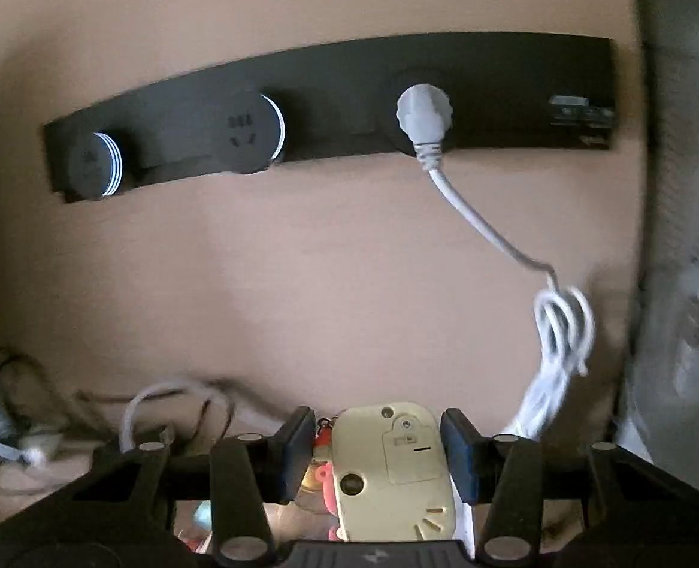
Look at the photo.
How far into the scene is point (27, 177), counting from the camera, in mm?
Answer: 367 millimetres
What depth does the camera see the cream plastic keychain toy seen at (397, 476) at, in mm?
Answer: 114 millimetres
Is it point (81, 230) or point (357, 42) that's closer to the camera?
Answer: point (357, 42)
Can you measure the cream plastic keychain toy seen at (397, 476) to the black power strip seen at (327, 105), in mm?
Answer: 246 millimetres
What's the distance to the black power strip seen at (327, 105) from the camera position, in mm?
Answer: 287 millimetres
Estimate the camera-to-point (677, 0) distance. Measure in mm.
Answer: 190 millimetres
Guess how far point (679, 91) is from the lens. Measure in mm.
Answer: 216 millimetres
